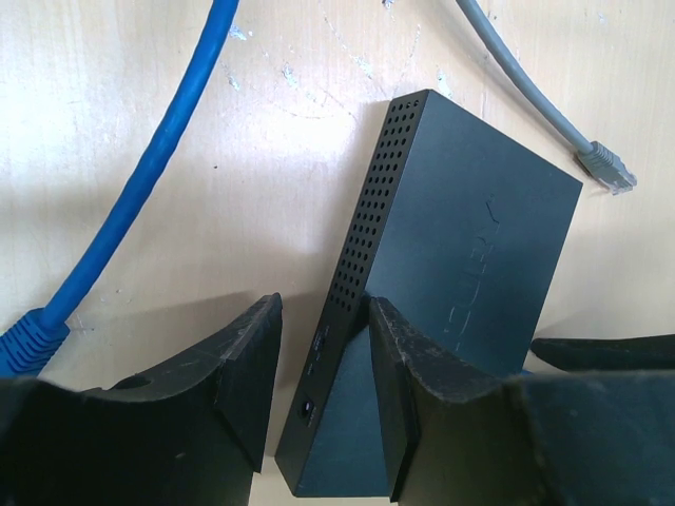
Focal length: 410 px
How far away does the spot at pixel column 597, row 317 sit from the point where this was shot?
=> 25.6 cm.
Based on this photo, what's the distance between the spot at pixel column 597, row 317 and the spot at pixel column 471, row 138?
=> 16.7 cm.
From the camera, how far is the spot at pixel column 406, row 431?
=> 6.9 cm.
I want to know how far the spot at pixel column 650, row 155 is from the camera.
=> 25.2 cm.
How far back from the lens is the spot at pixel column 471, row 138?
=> 16.2 cm.
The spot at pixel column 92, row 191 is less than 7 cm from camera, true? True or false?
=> False.
